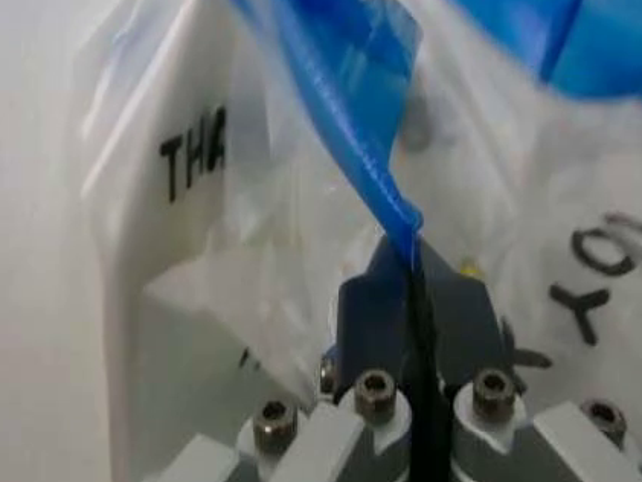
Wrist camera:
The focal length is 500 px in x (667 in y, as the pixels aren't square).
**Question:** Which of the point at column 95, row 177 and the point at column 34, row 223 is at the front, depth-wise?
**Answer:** The point at column 95, row 177 is nearer the lens.

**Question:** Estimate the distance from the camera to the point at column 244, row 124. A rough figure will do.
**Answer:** Maybe 0.33 m.

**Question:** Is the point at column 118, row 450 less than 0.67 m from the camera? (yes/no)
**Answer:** Yes.

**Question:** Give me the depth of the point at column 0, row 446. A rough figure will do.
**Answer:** 0.34 m.

